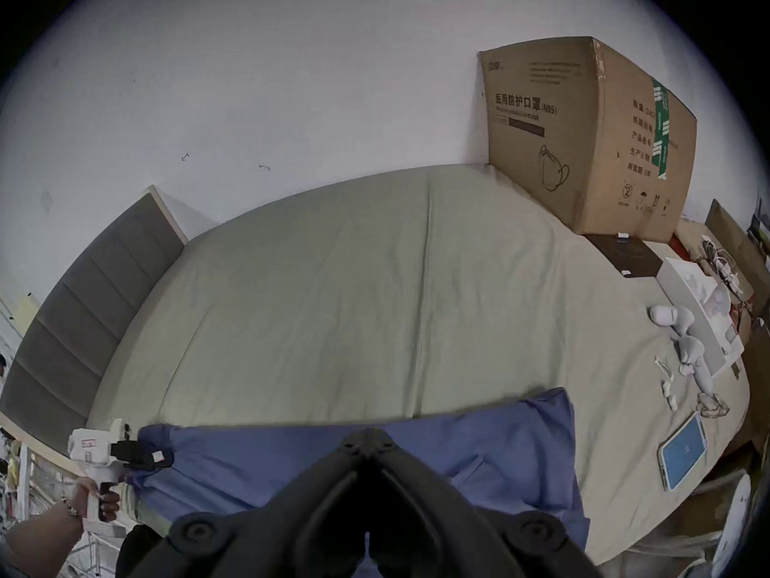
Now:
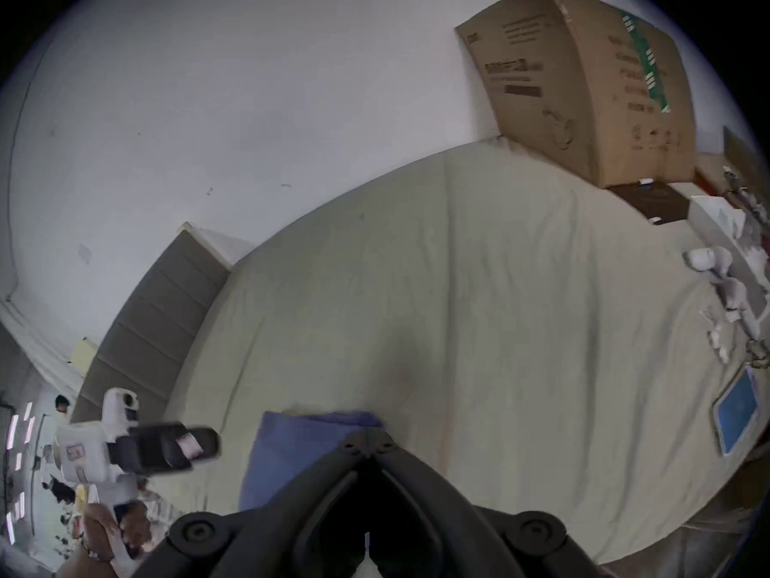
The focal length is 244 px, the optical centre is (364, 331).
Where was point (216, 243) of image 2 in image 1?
[177, 213]
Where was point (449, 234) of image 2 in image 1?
[422, 248]
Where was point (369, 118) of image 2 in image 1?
[363, 119]
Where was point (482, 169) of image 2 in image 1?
[463, 192]
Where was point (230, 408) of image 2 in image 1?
[167, 396]
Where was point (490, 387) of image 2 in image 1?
[451, 409]
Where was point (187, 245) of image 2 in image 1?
[148, 209]
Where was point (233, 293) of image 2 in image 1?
[184, 270]
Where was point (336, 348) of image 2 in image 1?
[289, 347]
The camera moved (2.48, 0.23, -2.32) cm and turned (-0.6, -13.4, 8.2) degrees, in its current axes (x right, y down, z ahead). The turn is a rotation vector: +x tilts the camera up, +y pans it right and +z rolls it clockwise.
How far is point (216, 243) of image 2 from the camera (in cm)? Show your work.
Same point in image 1: (177, 213)
Lens distortion: too large to triangulate
Estimated depth ≈ 116.6 cm
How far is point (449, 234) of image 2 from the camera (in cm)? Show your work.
Same point in image 1: (422, 248)
Lens distortion: too large to triangulate
Estimated depth ≈ 45.2 cm
